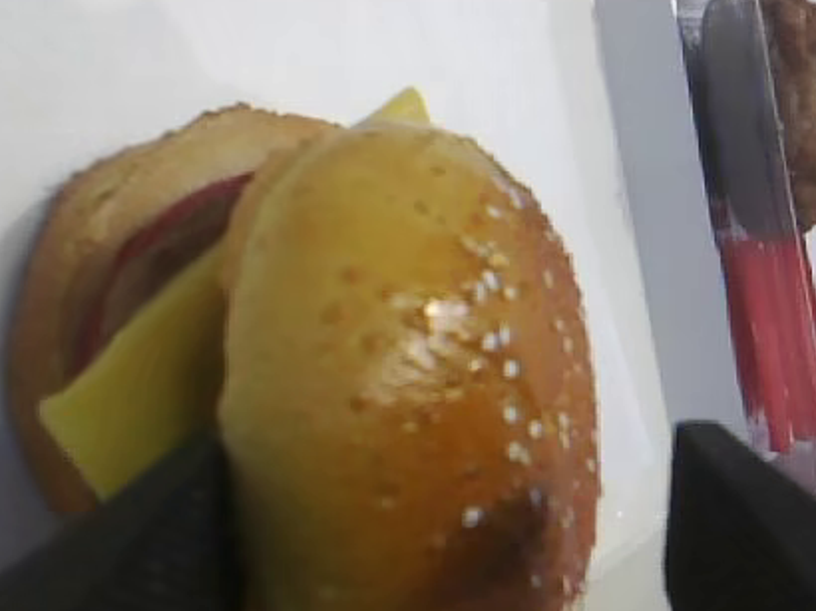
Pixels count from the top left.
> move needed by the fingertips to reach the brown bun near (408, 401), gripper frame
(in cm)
0.6 to the left, 2.0 up, 0.3 back
